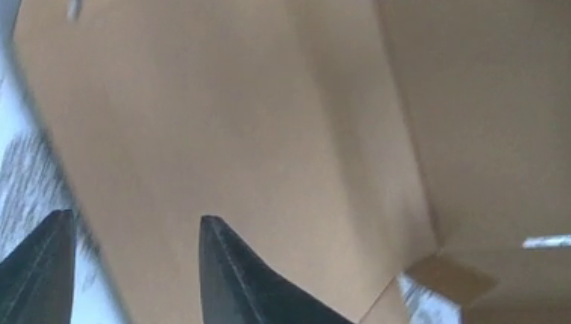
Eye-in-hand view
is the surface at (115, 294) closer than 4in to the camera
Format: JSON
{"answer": false}
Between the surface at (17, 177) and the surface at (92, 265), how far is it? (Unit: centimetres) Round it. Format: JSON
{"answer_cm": 4}
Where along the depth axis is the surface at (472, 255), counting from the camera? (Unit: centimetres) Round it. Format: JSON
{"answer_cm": 37}
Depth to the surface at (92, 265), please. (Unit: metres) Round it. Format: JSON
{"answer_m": 0.21}
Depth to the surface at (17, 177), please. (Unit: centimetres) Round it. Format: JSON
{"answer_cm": 19}
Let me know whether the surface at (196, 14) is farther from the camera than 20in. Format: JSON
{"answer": false}
